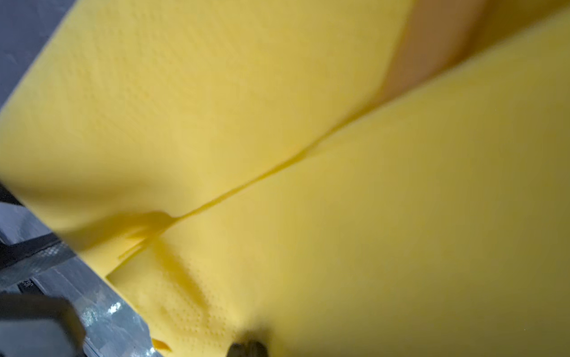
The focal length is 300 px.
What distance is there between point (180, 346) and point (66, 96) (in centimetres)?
8.1

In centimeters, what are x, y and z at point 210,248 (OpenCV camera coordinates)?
(-2.0, 1.7, 7.9)

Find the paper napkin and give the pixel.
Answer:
(415, 255)

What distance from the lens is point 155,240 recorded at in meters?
0.086

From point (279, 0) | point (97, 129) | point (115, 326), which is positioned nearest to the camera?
point (279, 0)

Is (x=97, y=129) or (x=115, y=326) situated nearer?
(x=97, y=129)

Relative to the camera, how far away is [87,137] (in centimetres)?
7.2

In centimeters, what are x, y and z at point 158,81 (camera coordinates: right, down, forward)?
(-2.5, -1.8, 5.8)

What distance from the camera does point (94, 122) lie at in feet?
0.228

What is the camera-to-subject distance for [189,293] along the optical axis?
0.294 feet

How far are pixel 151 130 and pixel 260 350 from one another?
0.064 meters

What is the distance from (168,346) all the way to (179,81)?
9.0 centimetres

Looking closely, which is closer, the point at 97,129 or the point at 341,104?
the point at 341,104

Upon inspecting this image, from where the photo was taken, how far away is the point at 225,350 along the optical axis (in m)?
0.094

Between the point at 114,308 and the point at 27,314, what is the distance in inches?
4.41

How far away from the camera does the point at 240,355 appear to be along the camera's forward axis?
0.080 meters

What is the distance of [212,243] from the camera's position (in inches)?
3.04

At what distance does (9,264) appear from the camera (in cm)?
10.9

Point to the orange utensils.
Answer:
(452, 6)
